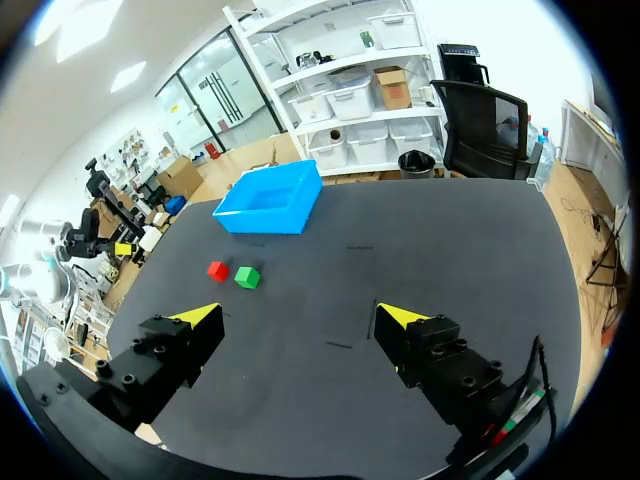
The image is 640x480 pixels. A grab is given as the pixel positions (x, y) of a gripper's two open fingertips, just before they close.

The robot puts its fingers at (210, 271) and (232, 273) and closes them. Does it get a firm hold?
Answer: Yes

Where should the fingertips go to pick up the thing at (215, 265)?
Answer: [[212, 283], [228, 263]]

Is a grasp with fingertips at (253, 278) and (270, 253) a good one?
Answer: No

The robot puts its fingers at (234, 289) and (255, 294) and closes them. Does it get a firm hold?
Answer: No

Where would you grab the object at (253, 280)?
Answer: [[247, 264], [253, 297]]

